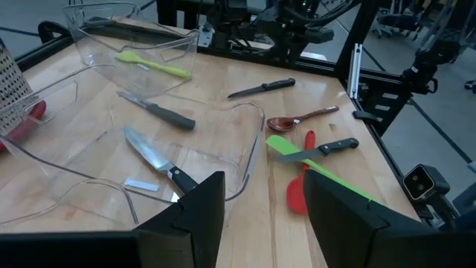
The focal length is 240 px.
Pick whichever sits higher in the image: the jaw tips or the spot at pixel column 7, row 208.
The jaw tips.
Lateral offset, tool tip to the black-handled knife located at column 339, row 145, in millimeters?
Right by 161 millimeters.
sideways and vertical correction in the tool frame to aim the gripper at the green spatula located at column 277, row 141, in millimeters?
Right by 48 millimeters, down by 84 millimeters.
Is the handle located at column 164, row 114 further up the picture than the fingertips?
Yep.
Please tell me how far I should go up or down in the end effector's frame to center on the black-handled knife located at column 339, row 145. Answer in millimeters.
Down by 101 millimeters.
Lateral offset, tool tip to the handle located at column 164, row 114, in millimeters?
Left by 142 millimeters.
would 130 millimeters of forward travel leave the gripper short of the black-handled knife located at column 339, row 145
Yep.
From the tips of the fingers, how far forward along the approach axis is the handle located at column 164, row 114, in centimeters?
30.9 centimeters.
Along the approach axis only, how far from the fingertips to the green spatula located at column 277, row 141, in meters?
0.263 meters.
